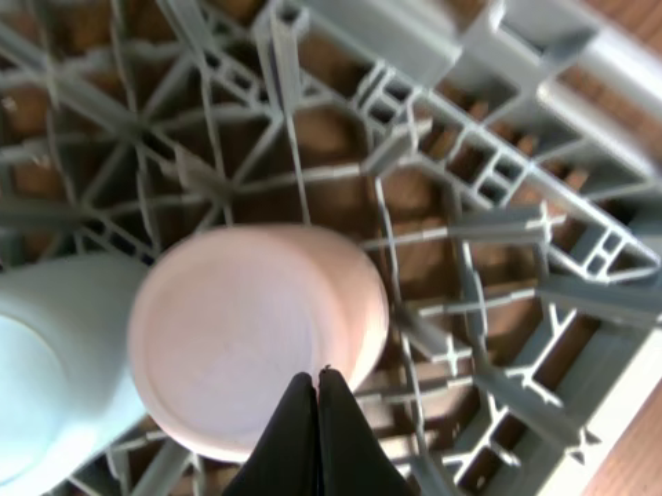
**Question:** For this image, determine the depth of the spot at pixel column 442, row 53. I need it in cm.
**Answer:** 19 cm

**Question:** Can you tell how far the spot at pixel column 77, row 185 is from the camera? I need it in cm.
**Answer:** 22 cm

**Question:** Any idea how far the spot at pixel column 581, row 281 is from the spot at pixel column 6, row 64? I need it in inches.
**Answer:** 12 in

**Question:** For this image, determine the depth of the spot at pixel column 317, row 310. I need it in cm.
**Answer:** 11 cm

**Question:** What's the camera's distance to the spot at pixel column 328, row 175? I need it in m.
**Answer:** 0.23 m

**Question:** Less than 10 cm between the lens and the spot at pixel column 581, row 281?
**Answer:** No

